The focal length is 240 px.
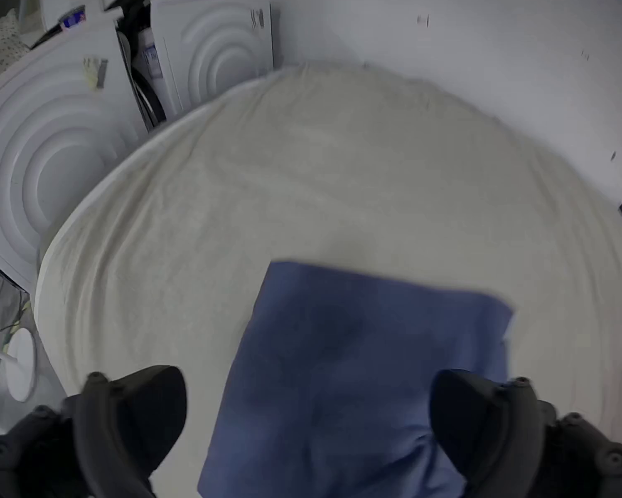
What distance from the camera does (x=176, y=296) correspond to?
20.2 centimetres

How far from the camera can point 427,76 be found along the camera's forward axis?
696mm

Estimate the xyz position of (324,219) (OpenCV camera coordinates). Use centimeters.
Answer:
(1.5, -3.2, 25.8)

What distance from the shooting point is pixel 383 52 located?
27.86 inches

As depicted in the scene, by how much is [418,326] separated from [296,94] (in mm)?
540

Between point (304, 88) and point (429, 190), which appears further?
point (304, 88)

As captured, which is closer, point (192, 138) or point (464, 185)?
point (464, 185)

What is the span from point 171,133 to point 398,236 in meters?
0.45

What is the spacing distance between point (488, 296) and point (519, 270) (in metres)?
0.09

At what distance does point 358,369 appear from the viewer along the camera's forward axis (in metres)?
0.17

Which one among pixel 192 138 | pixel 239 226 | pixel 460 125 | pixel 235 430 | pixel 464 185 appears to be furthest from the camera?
pixel 460 125

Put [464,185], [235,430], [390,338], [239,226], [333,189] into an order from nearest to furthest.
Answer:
[235,430] < [390,338] < [239,226] < [333,189] < [464,185]

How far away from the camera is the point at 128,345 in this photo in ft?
0.55

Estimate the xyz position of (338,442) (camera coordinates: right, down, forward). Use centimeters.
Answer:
(2.1, 14.5, 13.8)

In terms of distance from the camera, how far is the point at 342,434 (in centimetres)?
14.2

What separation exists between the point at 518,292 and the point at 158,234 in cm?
43.9

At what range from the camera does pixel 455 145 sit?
0.39 meters

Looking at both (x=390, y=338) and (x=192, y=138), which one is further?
(x=192, y=138)

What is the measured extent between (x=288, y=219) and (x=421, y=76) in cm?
91.8

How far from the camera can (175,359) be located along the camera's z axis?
0.17 meters

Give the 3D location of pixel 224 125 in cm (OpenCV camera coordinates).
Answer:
(-16.2, -23.3, 38.8)

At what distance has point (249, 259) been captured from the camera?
0.745ft

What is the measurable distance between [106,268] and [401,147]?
1.527 feet
